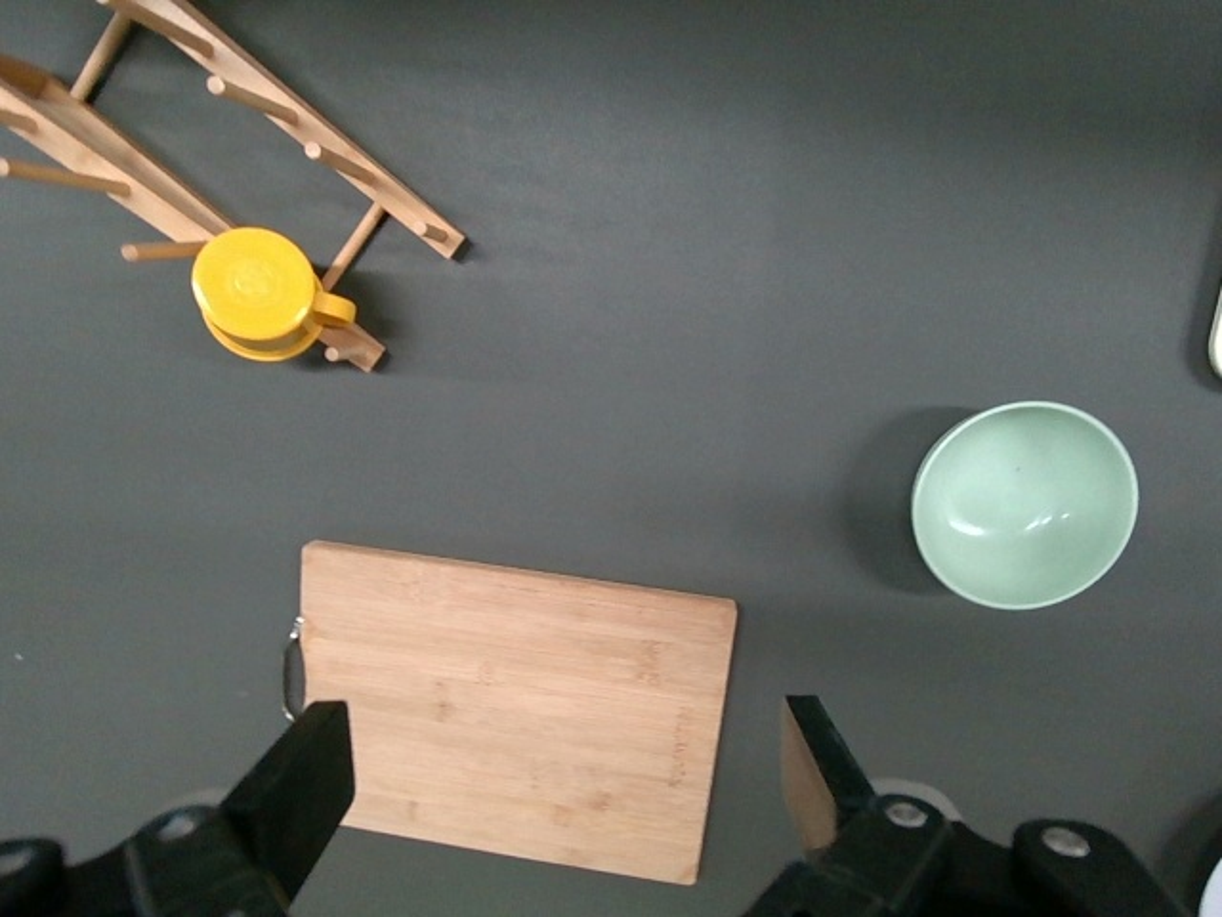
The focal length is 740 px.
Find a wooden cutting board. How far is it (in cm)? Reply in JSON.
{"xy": [537, 711], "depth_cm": 56.9}
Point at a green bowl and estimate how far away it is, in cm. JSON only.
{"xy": [1024, 495], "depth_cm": 50.6}
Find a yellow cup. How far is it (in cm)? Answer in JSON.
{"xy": [264, 304], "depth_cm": 43.8}
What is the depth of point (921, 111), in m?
0.474
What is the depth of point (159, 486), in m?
0.581
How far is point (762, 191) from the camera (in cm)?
49.4
